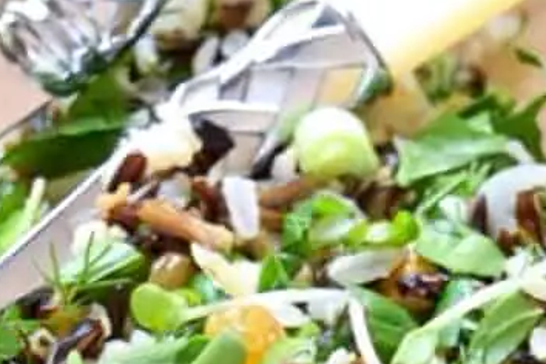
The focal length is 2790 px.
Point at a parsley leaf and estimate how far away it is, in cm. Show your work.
Position in the image: (448, 148)
Edge pixels: (397, 164), (505, 134)
Apparent span = √((505 − 397)² + (164 − 134)²) = 112 px
Actual span ≈ 1.5 cm
Depth = focal length × actual span / apparent span = 2790 × 1.5 / 112 = 37.4 cm
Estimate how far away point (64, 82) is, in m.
0.382
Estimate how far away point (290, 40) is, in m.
0.371
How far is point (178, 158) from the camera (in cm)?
36.9
